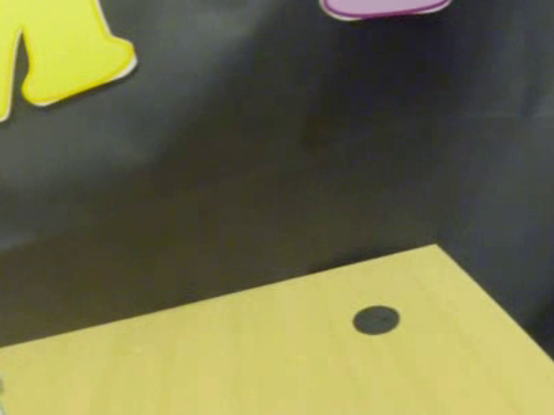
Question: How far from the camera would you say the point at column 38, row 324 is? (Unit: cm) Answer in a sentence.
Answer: The depth is 59.5 cm.

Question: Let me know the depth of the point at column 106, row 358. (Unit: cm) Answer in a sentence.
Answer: The depth is 50.6 cm.

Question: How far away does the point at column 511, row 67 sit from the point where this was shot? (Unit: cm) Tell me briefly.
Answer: Depth: 49.1 cm.

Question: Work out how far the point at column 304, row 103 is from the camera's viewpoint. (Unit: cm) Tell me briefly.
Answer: Looks like 49.6 cm.

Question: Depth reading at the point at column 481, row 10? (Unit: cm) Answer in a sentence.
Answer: The depth is 46.3 cm.

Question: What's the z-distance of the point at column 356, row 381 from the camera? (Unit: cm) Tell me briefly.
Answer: Estimated at 37.0 cm.

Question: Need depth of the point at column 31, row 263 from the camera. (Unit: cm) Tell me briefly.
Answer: 54.7 cm, roughly.

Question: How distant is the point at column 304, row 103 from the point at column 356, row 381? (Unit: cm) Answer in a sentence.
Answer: It comes to 33.8 cm.

